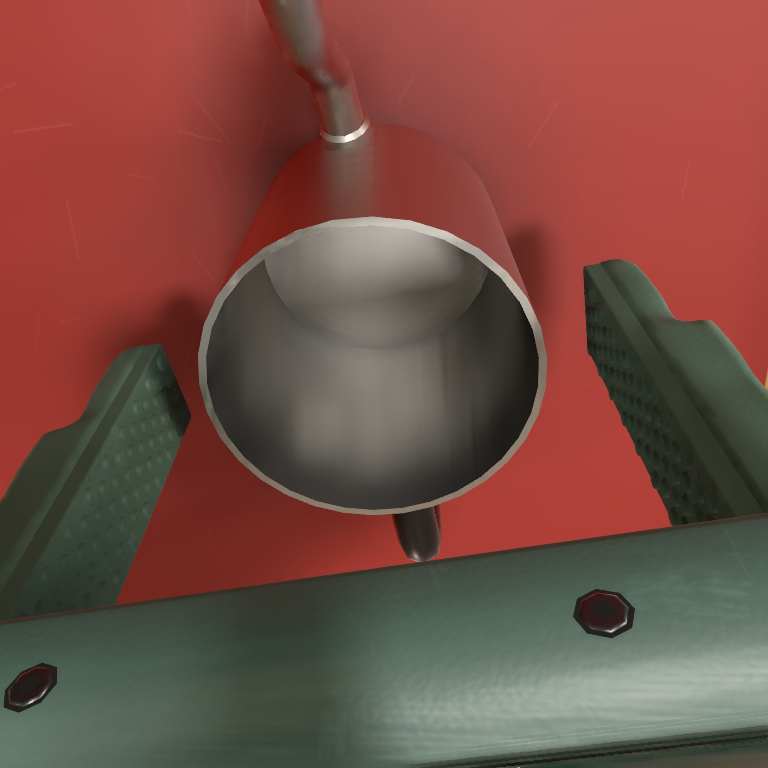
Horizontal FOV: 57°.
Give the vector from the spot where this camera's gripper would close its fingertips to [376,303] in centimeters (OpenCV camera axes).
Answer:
(0.0, -1.5, 5.6)

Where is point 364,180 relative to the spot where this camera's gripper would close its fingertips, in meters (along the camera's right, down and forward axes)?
(-0.002, -0.032, -0.013)

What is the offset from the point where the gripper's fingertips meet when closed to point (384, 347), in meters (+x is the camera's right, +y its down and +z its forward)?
(0.002, -0.003, 0.064)

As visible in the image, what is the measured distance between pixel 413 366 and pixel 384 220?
3.44 inches

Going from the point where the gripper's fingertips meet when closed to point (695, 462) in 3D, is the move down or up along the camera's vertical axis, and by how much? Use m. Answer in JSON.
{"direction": "down", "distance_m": 0.018}

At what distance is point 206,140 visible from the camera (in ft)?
0.613

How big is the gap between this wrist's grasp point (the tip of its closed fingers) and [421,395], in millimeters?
42

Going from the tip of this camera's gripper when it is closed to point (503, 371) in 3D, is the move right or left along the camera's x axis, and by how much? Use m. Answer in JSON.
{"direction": "right", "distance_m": 0.030}

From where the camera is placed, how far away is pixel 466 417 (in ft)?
0.561

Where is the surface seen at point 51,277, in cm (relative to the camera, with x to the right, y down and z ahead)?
(-9.8, -3.1, 20.8)

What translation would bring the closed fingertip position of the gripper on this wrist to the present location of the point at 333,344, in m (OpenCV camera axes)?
(-0.013, -0.004, 0.061)

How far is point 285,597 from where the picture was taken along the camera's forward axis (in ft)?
0.217

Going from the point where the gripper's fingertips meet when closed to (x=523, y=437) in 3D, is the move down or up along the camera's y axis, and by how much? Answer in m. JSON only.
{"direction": "down", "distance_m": 0.019}

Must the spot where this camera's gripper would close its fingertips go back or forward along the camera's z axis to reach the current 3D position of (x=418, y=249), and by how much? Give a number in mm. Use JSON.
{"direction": "forward", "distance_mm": 47}

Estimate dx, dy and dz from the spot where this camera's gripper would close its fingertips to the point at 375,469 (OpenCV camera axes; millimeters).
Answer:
(0, 29, 16)

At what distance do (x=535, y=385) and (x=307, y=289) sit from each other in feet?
0.291

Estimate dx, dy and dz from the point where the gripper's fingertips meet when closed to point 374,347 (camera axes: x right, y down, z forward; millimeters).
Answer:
(-1, -3, 64)

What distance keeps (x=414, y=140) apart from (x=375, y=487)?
0.084 m

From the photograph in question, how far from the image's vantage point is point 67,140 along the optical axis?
187mm

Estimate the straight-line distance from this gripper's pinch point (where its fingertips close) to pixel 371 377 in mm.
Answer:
51
